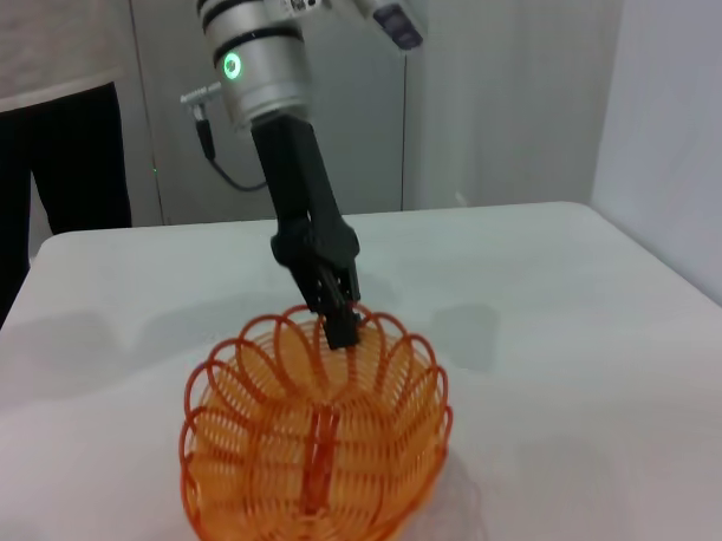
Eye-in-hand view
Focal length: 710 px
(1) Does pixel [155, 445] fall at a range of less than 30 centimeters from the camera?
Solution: no
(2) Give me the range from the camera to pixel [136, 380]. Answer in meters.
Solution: 0.514 meters
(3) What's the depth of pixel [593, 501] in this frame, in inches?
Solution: 16.9 inches
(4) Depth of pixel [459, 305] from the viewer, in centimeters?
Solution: 63.1 centimeters
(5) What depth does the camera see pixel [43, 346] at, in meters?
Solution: 0.547 meters
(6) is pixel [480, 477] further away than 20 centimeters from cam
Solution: yes
